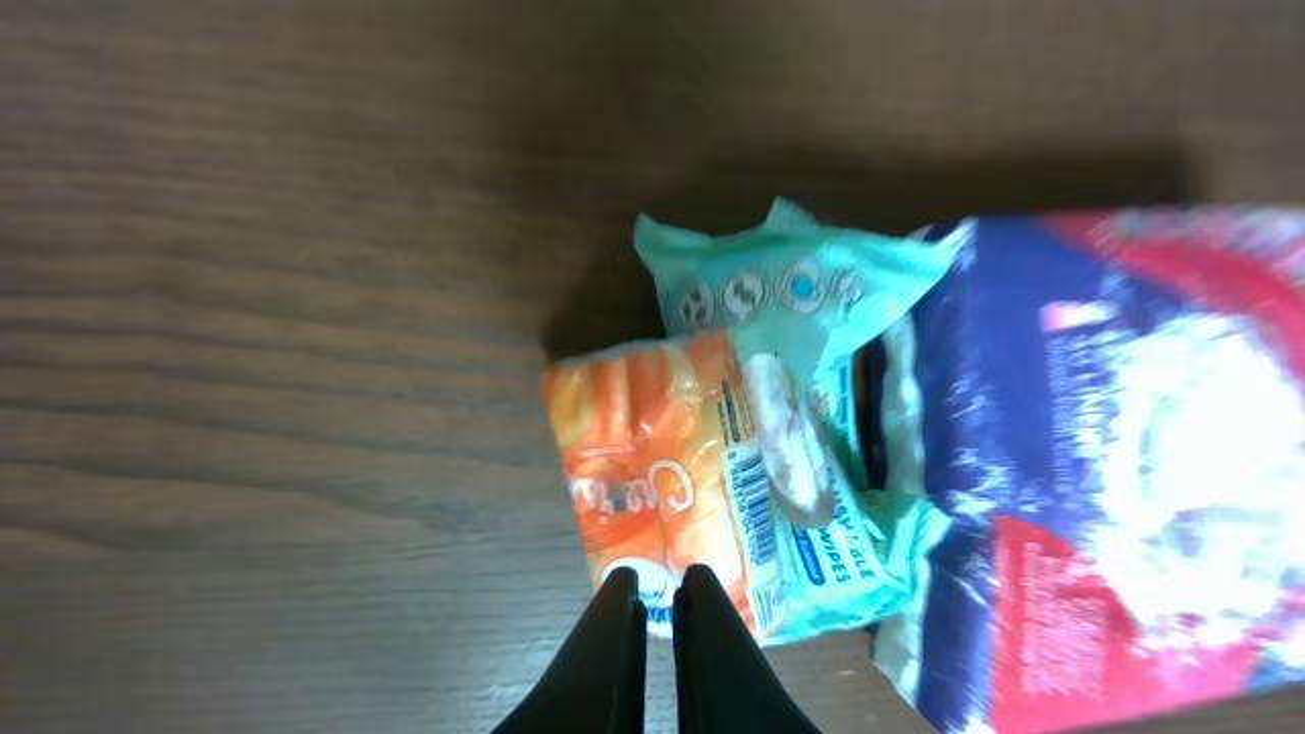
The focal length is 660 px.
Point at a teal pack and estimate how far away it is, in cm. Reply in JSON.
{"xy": [808, 286], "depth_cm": 15.8}
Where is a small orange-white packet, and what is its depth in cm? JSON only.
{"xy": [649, 414], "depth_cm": 15.1}
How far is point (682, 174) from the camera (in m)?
0.198
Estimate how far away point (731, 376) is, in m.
0.153
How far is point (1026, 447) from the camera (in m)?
0.157
